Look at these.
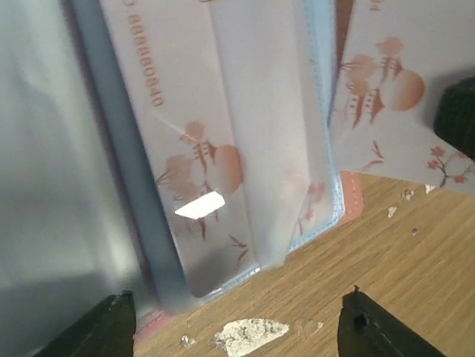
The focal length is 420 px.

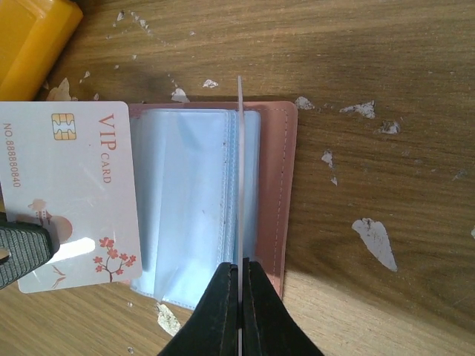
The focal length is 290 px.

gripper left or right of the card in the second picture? right
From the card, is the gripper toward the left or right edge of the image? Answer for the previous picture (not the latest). left
